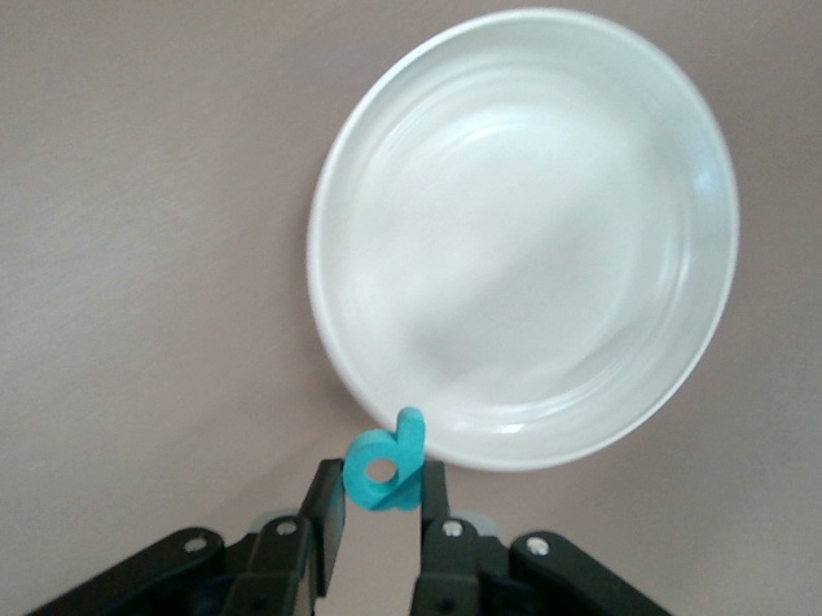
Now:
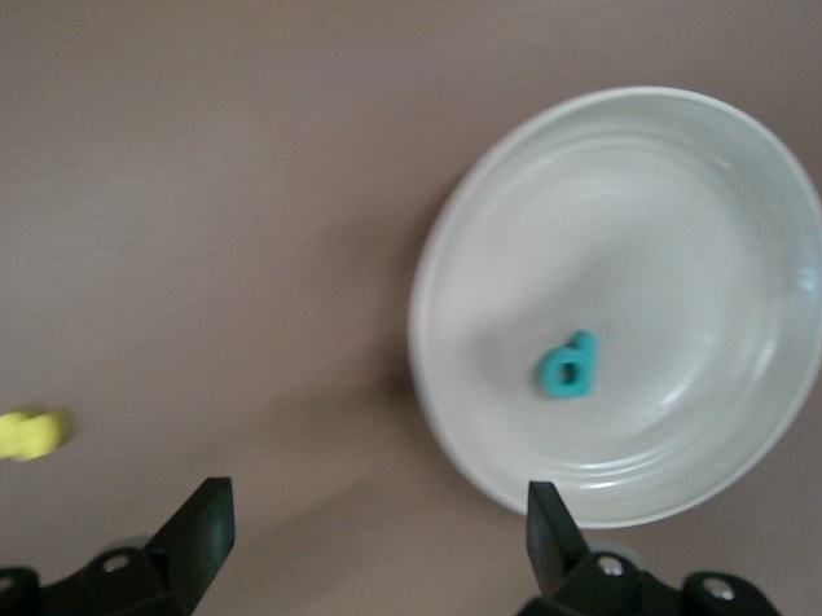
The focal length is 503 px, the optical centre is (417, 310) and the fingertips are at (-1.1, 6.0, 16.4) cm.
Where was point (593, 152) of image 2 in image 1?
[476, 89]
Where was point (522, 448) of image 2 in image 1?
[466, 401]
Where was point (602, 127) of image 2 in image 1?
[480, 62]
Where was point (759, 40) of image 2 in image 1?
out of view
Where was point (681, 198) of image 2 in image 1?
[574, 124]
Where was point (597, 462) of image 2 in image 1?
[539, 401]
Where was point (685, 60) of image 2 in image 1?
out of view
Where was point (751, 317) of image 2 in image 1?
[663, 237]
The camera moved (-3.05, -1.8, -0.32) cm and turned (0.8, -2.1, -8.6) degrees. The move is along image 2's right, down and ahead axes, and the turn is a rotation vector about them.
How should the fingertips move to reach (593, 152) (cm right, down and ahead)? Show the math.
In image 1: (476, 89)
Lens distortion: small
With the camera's turn undone = (476, 89) rotated by (-0.8, 2.1, 8.6) degrees = (526, 109)
Parallax in x = 526 − 593 = -67 px
Pixels from centre = 526 − 417 = 109 px
Depth = (focal length × move right − pixels from centre × move ahead) ÷ parallax = (503 × (-3.05) − 109 × (-0.32)) ÷ (-67) = (-1534.15 − (-34.88)) ÷ (-67) = -1499.27 ÷ (-67) = 22.4 cm
Right of the camera = (x − centre x) × depth ÷ focal length = (593 − 417) × 22.4 ÷ 503 = 7.8 cm
Down from the camera = (y − centre y) × depth ÷ focal length = (152 − 310) × 22.4 ÷ 503 = -7.0 cm
Offset = (right, down, depth) − fingertips = (7.8, -7.0, 22.4) − (-1.1, 6.0, 16.4) = (8.9, -13.0, 6.0) cm
Would the fingertips close on that exact spot? no
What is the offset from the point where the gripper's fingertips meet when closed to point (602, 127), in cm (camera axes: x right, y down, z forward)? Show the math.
In image 1: (480, 62)
Lens distortion: small
With the camera's turn undone = (480, 62) rotated by (-0.8, 2.1, 8.6) degrees = (534, 83)
Parallax in x = 534 − 602 = -68 px
Pixels from centre = 534 − 417 = 117 px
Depth = (focal length × move right − pixels from centre × move ahead) ÷ parallax = (503 × (-3.05) − 117 × (-0.32)) ÷ (-68) = (-1534.15 − (-37.44)) ÷ (-68) = -1496.71 ÷ (-68) = 22.0 cm
Right of the camera = (x − centre x) × depth ÷ focal length = (602 − 417) × 22.0 ÷ 503 = 8.1 cm
Down from the camera = (y − centre y) × depth ÷ focal length = (127 − 310) × 22.0 ÷ 503 = -8.0 cm
Offset = (right, down, depth) − fingertips = (8.1, -8.0, 22.0) − (-1.1, 6.0, 16.4) = (9.2, -14.0, 5.6) cm
Would the fingertips close on that exact spot? no
